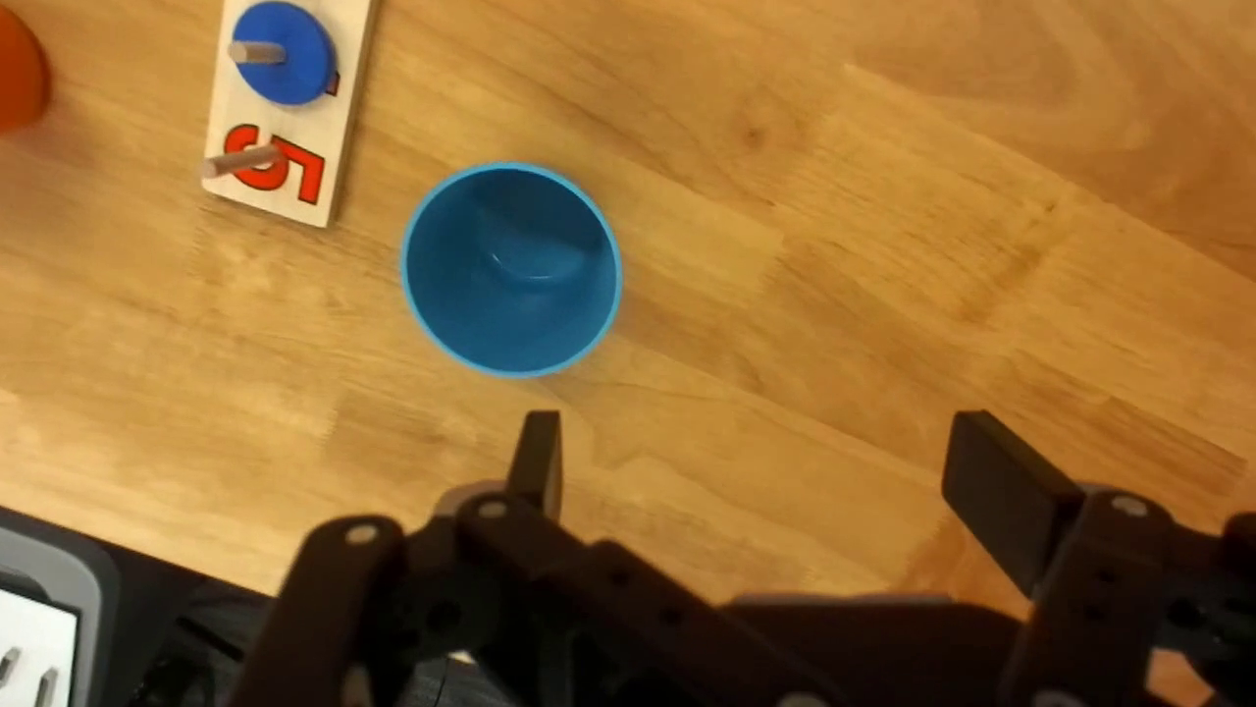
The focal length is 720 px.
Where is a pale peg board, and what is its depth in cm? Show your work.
Location: (285, 115)
Endpoints: (213, 87), (353, 115)
Size in pixels = sqrt((353 - 213)**2 + (115 - 87)**2) = 143 px
Actual size ~ 5.7 cm
Depth = focal length * actual size / size in pixels = 720 * 5.7 / 143 = 28.7 cm
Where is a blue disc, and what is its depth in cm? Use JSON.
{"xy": [299, 68], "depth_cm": 28.9}
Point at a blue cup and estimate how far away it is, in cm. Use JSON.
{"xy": [510, 276], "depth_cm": 33.9}
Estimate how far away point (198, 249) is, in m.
0.34
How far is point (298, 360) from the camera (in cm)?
35.6
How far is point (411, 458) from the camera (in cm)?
37.7
